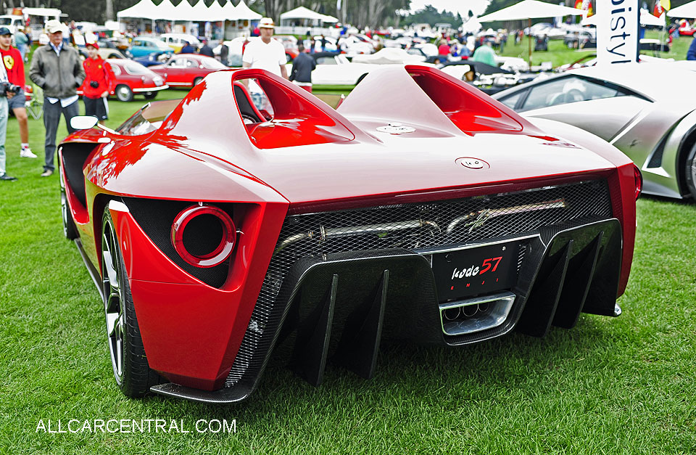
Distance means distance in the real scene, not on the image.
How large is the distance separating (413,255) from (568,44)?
1854 inches

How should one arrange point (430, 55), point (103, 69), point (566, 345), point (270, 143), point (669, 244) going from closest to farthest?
point (270, 143), point (566, 345), point (669, 244), point (103, 69), point (430, 55)

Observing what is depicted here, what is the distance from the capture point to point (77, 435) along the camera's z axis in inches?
82.9

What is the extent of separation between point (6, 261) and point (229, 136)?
8.35 ft

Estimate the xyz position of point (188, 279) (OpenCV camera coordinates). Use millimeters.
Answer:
(-484, 159, 1869)

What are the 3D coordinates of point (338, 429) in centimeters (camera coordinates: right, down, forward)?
(-3, 69, 212)

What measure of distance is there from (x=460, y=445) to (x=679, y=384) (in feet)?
3.32

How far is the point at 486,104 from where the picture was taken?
2955 mm

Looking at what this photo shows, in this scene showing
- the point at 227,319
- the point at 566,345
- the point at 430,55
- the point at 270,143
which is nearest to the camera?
the point at 227,319

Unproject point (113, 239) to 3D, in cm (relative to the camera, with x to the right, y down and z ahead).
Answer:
(-86, 4, 224)

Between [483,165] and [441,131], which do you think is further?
[441,131]

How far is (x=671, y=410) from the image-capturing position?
223cm

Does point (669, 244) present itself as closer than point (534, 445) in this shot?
No

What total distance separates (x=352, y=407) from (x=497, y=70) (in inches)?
518

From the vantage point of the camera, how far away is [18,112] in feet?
23.6

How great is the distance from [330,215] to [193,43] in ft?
124

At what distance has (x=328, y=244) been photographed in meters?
1.99

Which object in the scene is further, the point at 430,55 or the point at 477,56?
the point at 430,55

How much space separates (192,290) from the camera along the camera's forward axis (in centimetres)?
187

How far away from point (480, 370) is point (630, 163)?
103 centimetres

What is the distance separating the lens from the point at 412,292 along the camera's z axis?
203 centimetres

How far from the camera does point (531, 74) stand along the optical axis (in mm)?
13344

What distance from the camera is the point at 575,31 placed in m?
47.5
